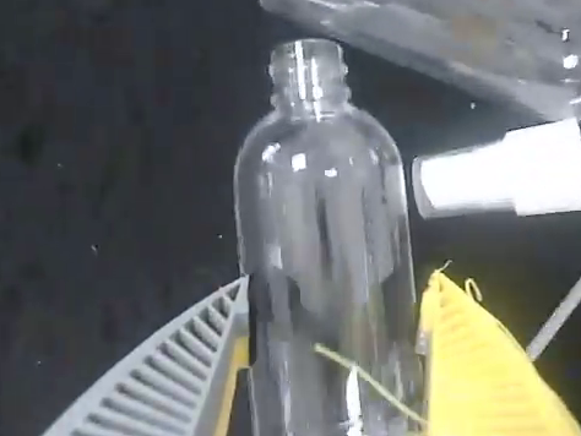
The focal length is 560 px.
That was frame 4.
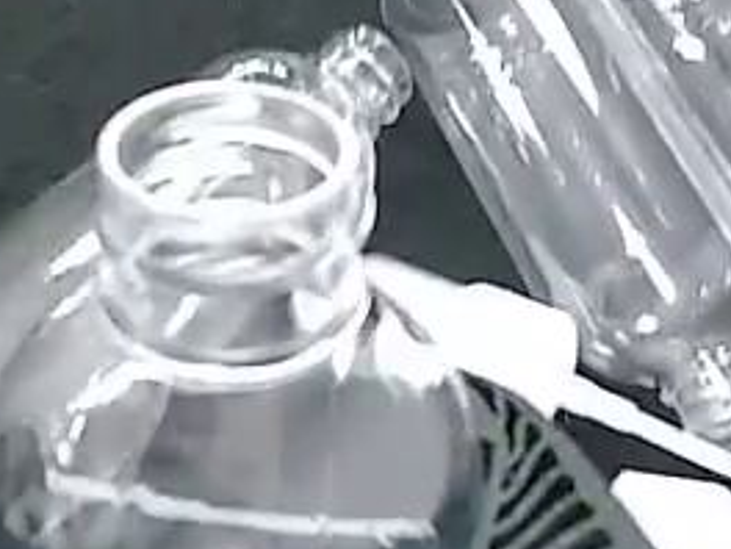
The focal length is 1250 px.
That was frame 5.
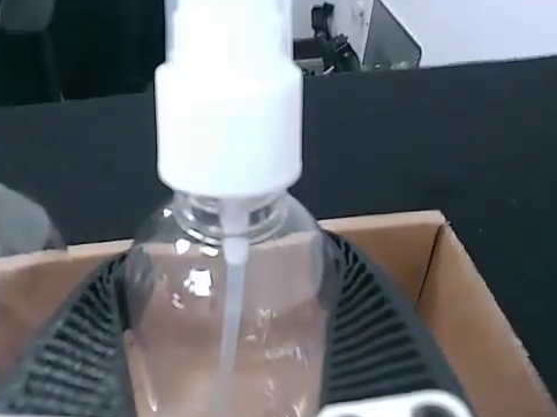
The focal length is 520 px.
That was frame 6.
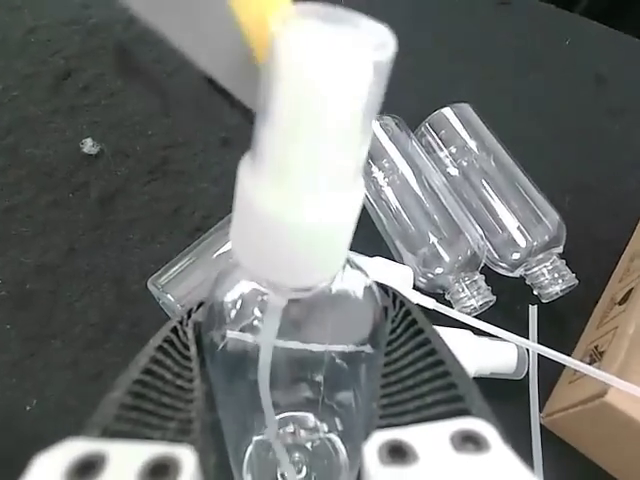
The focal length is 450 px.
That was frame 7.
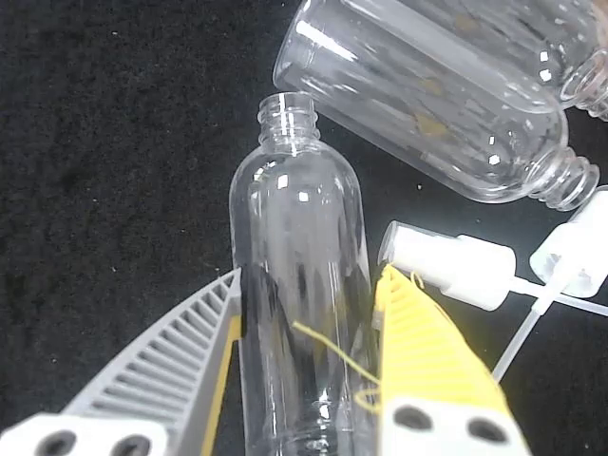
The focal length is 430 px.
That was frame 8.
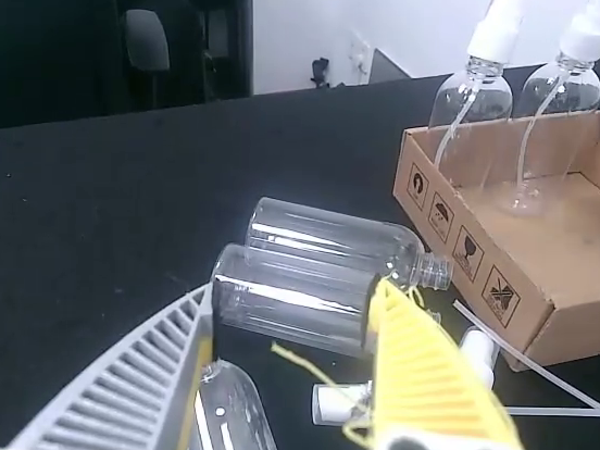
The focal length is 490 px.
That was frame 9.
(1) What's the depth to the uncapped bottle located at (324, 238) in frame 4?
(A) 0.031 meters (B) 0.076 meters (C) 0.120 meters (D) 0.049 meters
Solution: C
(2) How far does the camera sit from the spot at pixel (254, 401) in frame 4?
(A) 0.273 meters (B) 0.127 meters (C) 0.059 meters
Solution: B
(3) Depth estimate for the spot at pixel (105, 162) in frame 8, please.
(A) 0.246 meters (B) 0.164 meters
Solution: B
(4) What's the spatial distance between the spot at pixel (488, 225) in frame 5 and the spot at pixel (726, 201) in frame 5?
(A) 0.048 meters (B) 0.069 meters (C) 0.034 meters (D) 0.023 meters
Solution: A
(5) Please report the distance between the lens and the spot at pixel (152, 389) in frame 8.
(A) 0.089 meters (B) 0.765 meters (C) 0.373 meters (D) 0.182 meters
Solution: A
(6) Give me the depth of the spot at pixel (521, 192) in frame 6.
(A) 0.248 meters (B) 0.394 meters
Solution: A
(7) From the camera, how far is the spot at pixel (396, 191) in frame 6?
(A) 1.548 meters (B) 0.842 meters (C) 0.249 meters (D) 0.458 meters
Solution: C
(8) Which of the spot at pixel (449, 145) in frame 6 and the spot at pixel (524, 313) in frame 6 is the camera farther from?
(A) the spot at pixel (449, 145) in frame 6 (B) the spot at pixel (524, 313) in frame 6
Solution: A
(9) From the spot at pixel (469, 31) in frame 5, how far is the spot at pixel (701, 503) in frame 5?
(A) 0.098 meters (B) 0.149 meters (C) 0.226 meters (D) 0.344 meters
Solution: A
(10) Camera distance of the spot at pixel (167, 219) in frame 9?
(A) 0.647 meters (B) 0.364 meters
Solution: B
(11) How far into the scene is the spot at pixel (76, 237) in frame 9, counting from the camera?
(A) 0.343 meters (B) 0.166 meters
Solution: A
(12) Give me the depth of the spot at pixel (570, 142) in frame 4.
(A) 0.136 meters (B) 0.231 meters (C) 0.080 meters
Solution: A
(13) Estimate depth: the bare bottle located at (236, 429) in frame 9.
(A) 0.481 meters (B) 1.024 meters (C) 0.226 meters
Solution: C
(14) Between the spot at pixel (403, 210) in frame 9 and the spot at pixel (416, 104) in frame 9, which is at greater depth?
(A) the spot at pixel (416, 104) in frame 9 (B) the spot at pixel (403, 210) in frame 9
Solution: A
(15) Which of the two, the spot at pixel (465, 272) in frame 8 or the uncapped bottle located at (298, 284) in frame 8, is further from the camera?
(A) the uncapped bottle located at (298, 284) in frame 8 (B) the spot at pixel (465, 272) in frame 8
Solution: B
